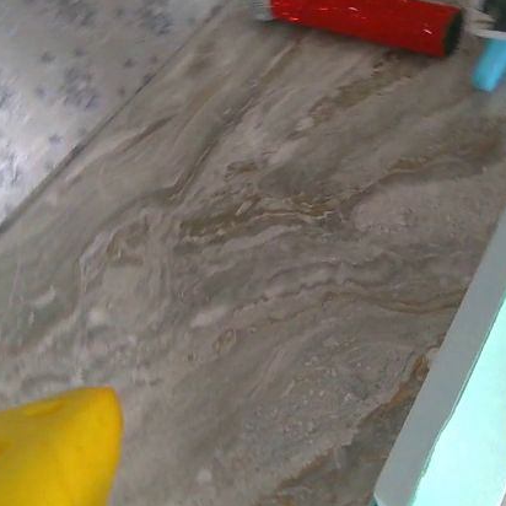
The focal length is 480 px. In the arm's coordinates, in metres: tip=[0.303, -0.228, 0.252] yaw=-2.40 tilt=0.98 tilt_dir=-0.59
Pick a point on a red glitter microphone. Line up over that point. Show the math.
Red glitter microphone: at (407, 23)
Where the gripper would land: (414, 455)
Offset right in the picture ~ 0.015 m
Offset up in the picture ~ 0.332 m
Picture right, in the arm's axes = (cos(yaw), sin(yaw)) = (cos(-2.40), sin(-2.40)) = (-0.737, -0.675)
Picture up, in the arm's axes = (-sin(yaw), cos(yaw)) = (0.675, -0.737)
Move = offset right * picture right + offset up * picture up = 0.015 * (-0.737, -0.675) + 0.332 * (0.675, -0.737) = (0.213, -0.255) m
New position = tip + move = (0.303, -0.228) + (0.213, -0.255) = (0.516, -0.483) m
Distance to move = sqrt(0.213**2 + (-0.255)**2) = 0.332 m
Already lined up (within 0.02 m)? 0.332 >= 0.02, so no
